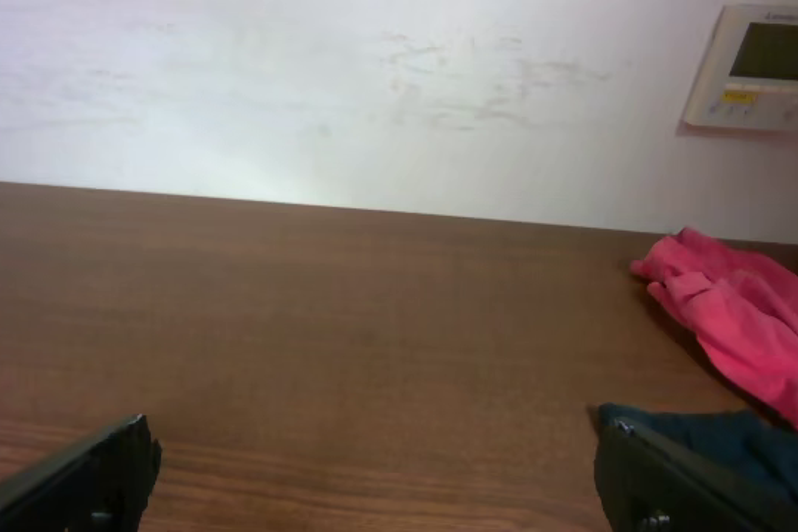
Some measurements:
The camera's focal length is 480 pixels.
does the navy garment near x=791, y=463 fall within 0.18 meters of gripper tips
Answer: no
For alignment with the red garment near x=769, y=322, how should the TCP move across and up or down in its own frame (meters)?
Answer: right by 0.329 meters, down by 0.139 meters
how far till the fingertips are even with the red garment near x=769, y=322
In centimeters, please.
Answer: 27.4 centimeters
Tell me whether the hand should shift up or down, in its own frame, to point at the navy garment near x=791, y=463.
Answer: down
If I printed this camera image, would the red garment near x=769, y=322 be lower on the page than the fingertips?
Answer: no
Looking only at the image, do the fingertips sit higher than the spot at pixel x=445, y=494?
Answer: yes
